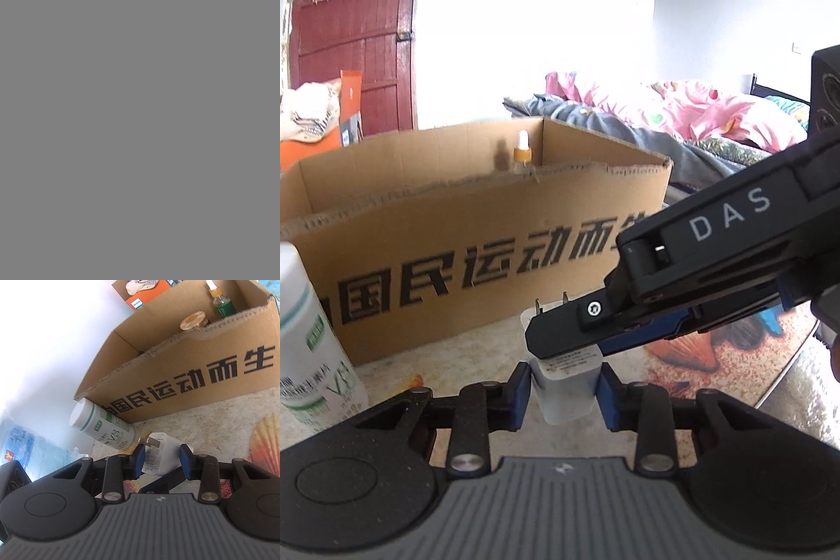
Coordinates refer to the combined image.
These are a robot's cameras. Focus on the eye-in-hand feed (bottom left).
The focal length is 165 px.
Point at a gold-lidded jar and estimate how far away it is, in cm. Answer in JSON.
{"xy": [193, 321], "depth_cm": 26.7}
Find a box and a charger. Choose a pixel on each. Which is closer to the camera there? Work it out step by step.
Box: pixel (203, 367), depth ≈ 15.8 cm
Charger: pixel (158, 455), depth ≈ 13.4 cm
Comparison: 13.4 < 15.8
Closer to the camera: charger
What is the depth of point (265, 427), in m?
0.153
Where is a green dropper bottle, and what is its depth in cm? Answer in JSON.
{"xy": [221, 301], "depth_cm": 22.1}
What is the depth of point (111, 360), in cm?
34.5
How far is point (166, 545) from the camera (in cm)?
3.4
